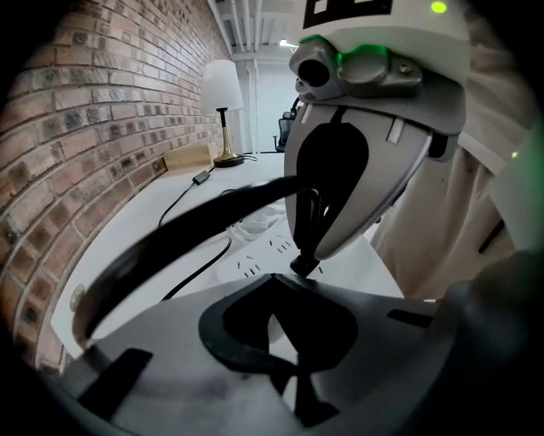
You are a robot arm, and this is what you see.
Can you see whether the white power strip at (259,258) or the lamp at (223,98) is farther from the camera?
the lamp

So which is further, the point at (224,151) or the point at (236,142)?
the point at (236,142)

What distance separates the point at (284,95) from the camera? Use centimeters.
262.0 cm

Quick one: the point at (171,278) nearer the lens than the point at (383,158)? (yes/no)
no

